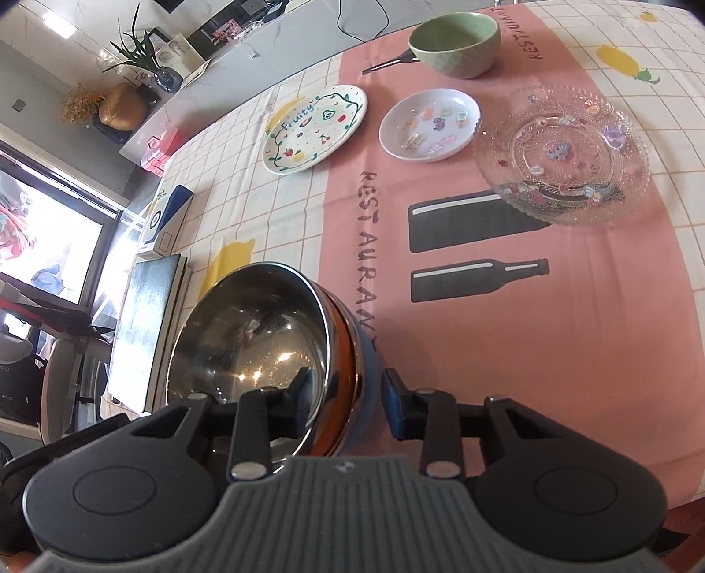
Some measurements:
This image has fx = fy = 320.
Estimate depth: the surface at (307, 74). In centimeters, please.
42.7 cm
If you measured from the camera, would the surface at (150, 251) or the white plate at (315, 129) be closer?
the white plate at (315, 129)
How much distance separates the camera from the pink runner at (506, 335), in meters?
0.189 m
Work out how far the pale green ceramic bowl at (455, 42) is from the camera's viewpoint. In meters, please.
0.267 m
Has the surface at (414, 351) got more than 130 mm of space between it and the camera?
yes
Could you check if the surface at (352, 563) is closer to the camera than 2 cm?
no
